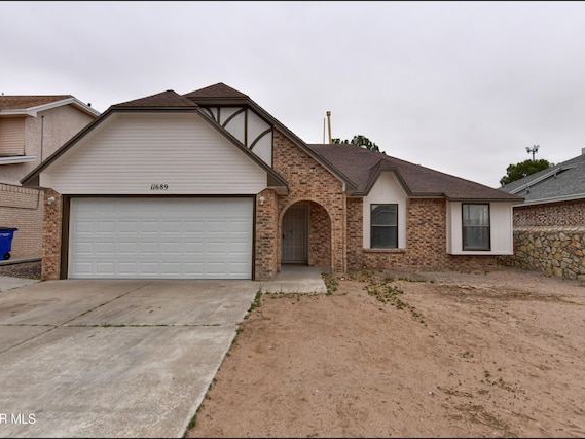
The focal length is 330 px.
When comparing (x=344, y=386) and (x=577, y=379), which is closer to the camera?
(x=577, y=379)

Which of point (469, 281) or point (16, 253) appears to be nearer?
point (469, 281)

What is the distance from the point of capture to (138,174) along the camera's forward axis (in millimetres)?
8413

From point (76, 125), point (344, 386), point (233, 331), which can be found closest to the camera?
point (344, 386)

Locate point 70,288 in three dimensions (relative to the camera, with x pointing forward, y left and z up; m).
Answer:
(7.51, 5.06, -1.57)

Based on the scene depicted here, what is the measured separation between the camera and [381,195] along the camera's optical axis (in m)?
11.4

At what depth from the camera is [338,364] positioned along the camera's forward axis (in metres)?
3.74

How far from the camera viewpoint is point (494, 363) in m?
2.62

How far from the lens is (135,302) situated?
254 inches

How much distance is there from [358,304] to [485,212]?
23.9 ft

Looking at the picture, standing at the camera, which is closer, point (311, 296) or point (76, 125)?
point (311, 296)

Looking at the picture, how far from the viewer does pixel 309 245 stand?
1159cm

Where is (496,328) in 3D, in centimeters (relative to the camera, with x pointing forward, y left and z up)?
(250, -155, -83)

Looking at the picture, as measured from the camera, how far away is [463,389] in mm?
2828

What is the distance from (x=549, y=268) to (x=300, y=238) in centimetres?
1046

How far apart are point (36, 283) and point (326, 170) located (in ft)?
26.6

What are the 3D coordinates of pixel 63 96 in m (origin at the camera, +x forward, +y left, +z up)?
(14.98, 10.43, 5.62)

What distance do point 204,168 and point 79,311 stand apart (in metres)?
4.18

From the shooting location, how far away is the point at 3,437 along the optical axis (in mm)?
1781

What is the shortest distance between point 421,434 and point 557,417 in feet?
3.21

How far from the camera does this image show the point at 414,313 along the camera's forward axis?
5.61 metres

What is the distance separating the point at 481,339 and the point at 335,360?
5.15 feet

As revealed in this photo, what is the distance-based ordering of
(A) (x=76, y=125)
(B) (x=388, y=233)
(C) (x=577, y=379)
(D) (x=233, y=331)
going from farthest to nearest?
(A) (x=76, y=125) > (B) (x=388, y=233) > (D) (x=233, y=331) > (C) (x=577, y=379)
